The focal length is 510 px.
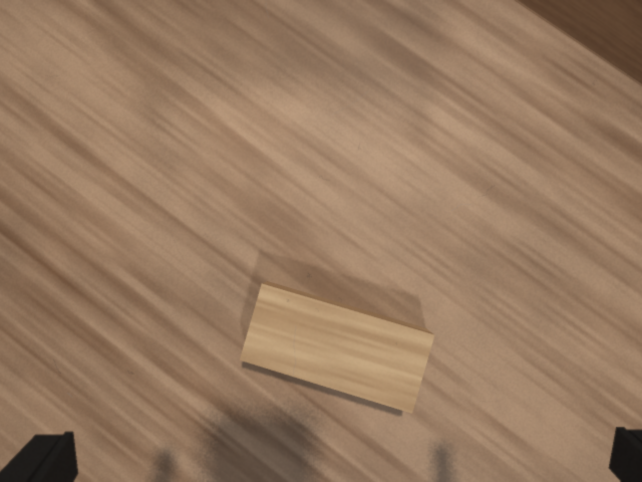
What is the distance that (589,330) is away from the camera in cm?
18.9

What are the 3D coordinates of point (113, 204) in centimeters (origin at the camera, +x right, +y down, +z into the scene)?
(-8.0, -1.4, 19.4)

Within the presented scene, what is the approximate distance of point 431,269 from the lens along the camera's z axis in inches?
7.51

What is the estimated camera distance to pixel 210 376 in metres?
0.191

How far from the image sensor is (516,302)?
190 millimetres

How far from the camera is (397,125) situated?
192mm

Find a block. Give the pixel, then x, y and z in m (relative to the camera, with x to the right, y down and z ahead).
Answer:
[337, 345], at (0.006, 0.036, 0.175)

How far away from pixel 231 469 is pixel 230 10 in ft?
0.572

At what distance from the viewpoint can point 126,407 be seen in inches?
7.54

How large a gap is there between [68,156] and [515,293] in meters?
0.177

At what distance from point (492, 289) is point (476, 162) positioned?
47 mm

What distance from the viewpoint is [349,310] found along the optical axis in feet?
0.574

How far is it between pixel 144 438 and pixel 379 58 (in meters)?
0.169

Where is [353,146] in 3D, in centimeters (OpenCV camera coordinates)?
(1.2, -3.6, 19.2)

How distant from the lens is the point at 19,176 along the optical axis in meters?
0.195
